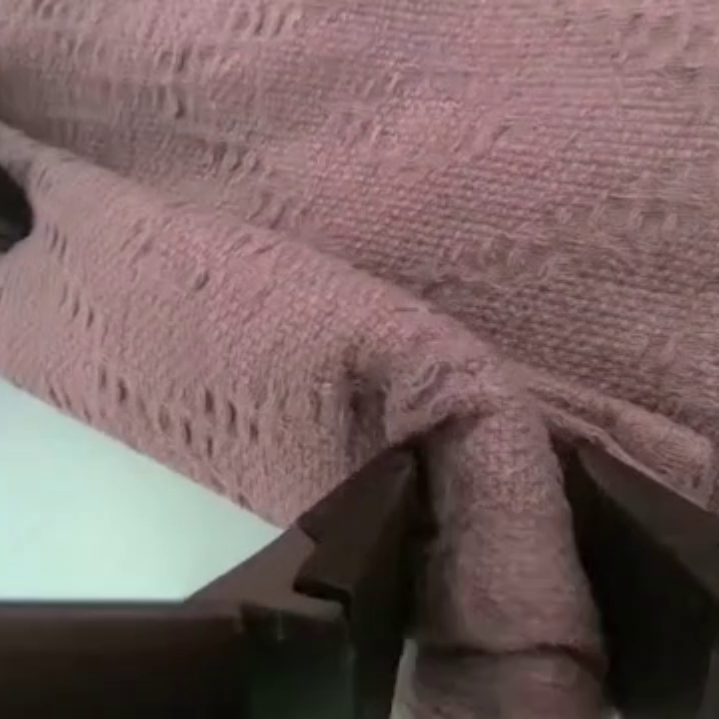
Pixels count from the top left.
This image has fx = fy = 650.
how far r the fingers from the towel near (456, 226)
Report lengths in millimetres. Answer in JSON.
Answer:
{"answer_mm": 50}
